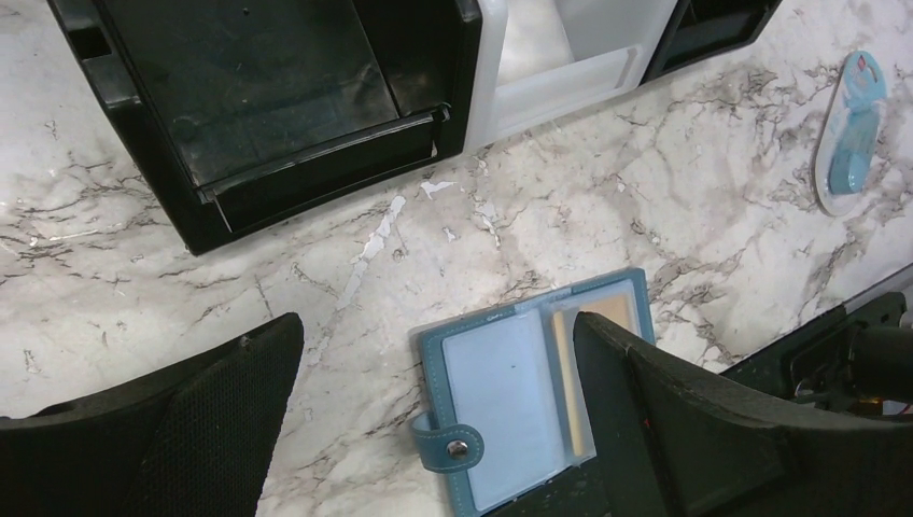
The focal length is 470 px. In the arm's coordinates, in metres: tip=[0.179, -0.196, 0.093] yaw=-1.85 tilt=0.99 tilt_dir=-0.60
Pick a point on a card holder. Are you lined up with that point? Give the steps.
Card holder: pixel (502, 433)
Spot straight below the gripper: (367, 308)
Error right in the image ≈ 0.071 m
Error up in the image ≈ -0.068 m
Image right, in the arm's axes = (cos(yaw), sin(yaw)) = (cos(-1.85), sin(-1.85)) = (-0.276, -0.961)
Image up, in the arm's axes = (-sin(yaw), cos(yaw)) = (0.961, -0.276)
Move = error right × image right + error up × image up = 0.071 × (-0.276, -0.961) + (-0.068) × (0.961, -0.276) = (-0.085, -0.049) m
New position = tip + move = (0.179, -0.196) + (-0.085, -0.049) = (0.094, -0.245) m
Length of the move = √((-0.085)² + (-0.049)²) = 0.098 m
Lined up (within 0.02 m)? 0.098 ≥ 0.02, so no
